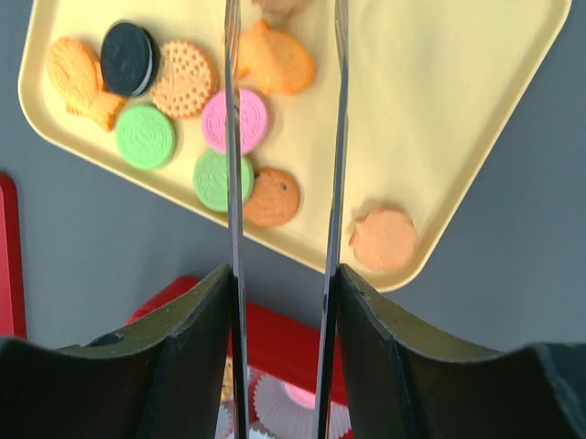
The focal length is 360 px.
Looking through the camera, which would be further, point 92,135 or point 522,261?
point 92,135

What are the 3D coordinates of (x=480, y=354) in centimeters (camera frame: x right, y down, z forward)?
(3.2, 2.2, 6.0)

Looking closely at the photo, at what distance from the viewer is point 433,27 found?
212mm

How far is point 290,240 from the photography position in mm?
254

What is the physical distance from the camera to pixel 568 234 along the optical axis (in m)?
0.23

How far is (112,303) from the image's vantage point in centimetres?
29.5

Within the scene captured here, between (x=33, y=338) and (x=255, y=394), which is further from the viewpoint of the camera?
(x=33, y=338)

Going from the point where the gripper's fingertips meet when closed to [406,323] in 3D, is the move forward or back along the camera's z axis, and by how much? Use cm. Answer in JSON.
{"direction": "back", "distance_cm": 6.2}

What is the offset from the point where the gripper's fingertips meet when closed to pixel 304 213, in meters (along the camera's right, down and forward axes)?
(0.012, -0.026, 0.100)

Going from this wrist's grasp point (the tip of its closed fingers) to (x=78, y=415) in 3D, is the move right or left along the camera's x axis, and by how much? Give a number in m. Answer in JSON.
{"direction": "left", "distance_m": 0.023}

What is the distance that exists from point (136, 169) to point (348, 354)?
0.21m

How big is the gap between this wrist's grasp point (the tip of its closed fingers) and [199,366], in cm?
6.5

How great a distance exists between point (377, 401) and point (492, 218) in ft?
0.63

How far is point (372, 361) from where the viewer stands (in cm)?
8.4

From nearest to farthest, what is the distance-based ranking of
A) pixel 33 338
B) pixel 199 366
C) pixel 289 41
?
pixel 199 366, pixel 289 41, pixel 33 338

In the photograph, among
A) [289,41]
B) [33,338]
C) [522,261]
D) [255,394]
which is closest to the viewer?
[289,41]

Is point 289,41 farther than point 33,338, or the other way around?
point 33,338

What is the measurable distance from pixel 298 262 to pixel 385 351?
7.41 inches

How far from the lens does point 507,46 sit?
0.21 meters

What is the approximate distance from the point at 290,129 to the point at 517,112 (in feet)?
0.46

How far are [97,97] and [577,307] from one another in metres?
0.35

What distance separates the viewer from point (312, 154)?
240mm

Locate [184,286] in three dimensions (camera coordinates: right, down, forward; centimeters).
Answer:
(-8.0, 4.7, 26.3)

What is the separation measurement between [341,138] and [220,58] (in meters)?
0.10

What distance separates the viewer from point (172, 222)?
10.62 inches

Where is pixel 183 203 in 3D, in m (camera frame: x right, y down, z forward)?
(-0.076, -0.013, 0.250)

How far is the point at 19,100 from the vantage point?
0.27 m
